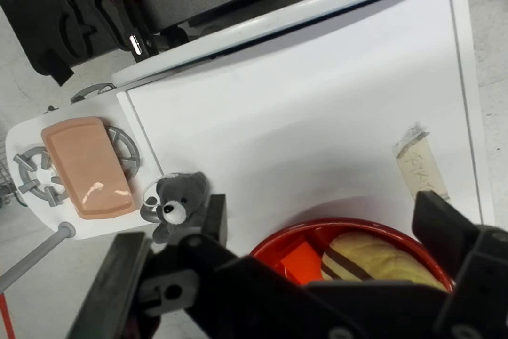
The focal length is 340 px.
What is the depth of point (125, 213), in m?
0.744
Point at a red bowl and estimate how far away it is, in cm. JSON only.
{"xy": [277, 244], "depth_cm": 25.9}
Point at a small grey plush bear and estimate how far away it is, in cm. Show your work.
Position in the image: (173, 207)
Edge pixels: (164, 175), (187, 227)
Size in the image = √((187 − 164)² + (227 − 175)²) = 57 px
Real size ≈ 4.8 cm
Distance from the camera = focal length × real size ÷ size in the image = 340 × 4.8 ÷ 57 = 28.6 cm
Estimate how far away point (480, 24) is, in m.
0.940
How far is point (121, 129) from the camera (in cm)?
70.2
